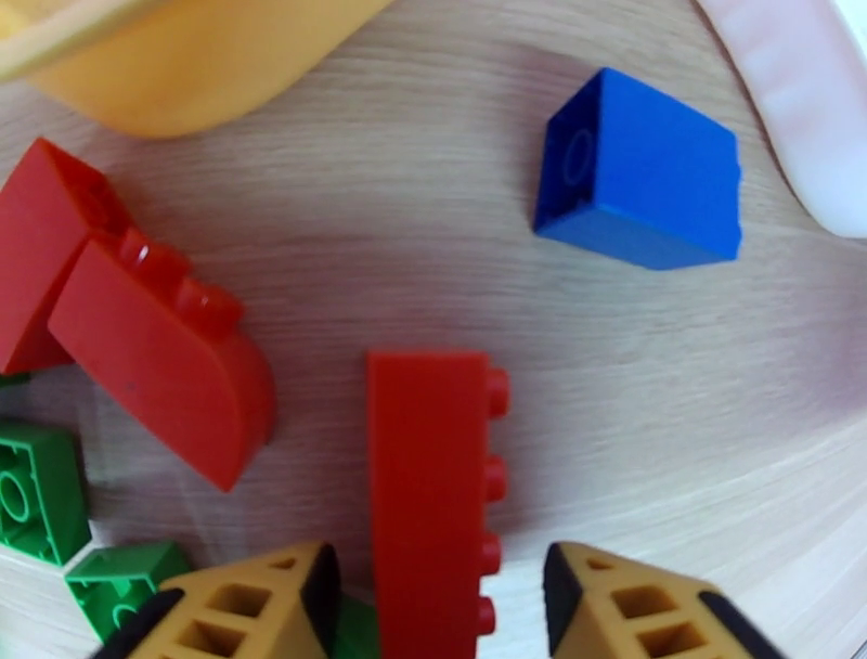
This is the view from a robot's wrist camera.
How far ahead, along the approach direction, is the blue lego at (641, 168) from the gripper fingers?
About 23 mm.
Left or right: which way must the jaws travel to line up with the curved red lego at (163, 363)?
Left.
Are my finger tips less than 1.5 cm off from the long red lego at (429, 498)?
No.
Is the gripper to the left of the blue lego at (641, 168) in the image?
Yes.
